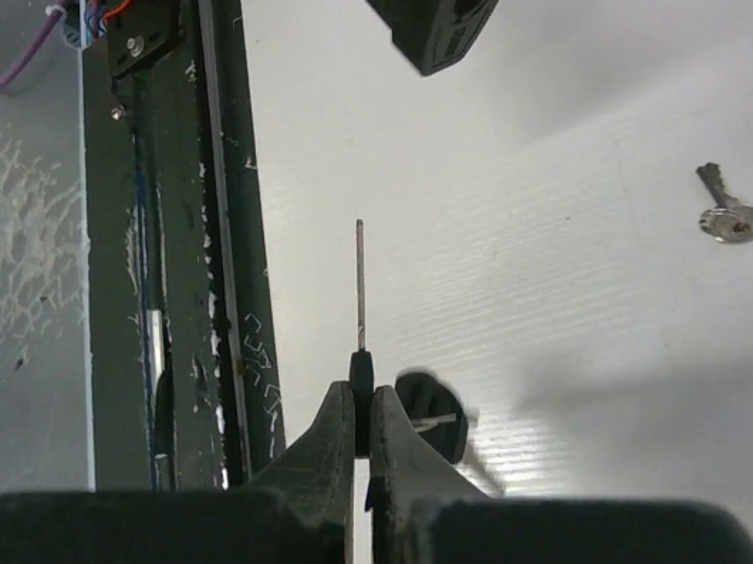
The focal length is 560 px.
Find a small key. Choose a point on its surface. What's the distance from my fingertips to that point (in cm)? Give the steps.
Where the fingertips would meet: pixel (366, 398), depth ≈ 14.9 cm
Small key: pixel (735, 222), depth ≈ 20.6 cm
Ahead = object depth - fingertip depth = 20.6 - 14.9 = 5.7 cm
Right of the fingertips ≈ 13.8 cm
Down from the fingertips ≈ -5.8 cm
Straight-line distance = √(ahead² + right² + down²) = √(5.7² + 13.8² + (-5.8)²) = 16.0 cm
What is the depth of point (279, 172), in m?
0.329
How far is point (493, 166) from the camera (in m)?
0.260
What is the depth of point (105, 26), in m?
0.431
